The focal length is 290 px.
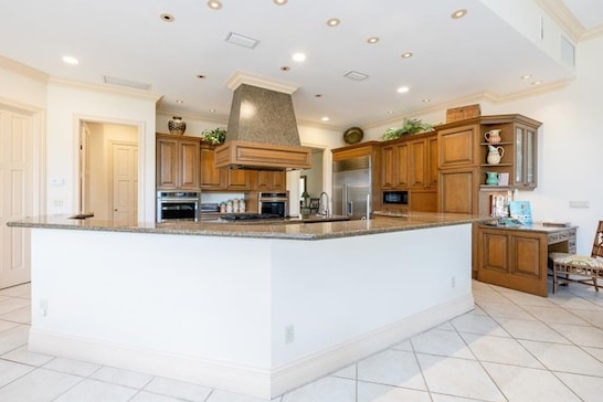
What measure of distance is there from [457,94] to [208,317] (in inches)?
190

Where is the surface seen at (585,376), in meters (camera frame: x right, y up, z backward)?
(1.87, -1.15, -2.01)

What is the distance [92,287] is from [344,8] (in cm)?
299

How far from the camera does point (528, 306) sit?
129 inches

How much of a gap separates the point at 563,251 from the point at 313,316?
13.2ft

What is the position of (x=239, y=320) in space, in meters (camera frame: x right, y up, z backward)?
(-0.39, -0.74, -1.77)

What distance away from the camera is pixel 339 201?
21.1ft

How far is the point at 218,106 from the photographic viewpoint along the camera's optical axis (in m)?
5.05

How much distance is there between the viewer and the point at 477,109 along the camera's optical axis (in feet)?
14.8

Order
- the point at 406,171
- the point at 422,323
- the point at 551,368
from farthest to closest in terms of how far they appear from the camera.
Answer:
1. the point at 406,171
2. the point at 422,323
3. the point at 551,368

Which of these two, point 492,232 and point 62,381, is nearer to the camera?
point 62,381

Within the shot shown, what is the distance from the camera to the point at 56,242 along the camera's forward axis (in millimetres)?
2069

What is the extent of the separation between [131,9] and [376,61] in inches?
101

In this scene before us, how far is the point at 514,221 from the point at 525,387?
295 cm

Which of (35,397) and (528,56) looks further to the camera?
(528,56)

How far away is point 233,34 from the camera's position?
2.81 metres

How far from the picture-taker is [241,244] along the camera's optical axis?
175cm

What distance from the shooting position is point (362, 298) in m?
2.20

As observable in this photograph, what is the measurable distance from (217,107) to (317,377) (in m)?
4.58

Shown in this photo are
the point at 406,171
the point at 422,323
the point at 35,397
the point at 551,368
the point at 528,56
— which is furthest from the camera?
the point at 406,171

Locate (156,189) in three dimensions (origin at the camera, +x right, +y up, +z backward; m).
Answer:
(-2.41, 0.19, -4.63)

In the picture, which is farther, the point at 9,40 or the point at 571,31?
the point at 571,31

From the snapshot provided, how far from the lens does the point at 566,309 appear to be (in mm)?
3180
